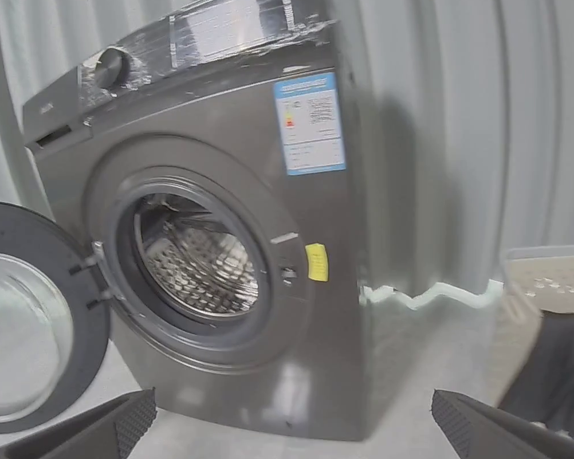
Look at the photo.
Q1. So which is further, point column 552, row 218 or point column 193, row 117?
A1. point column 552, row 218

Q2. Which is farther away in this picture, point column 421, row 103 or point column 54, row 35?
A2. point column 54, row 35

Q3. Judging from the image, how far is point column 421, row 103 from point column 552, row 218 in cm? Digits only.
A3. 58.3

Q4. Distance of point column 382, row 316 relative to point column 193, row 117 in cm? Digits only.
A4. 87.3

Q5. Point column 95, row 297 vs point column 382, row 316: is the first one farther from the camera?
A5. no

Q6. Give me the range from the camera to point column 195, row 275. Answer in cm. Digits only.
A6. 73.2

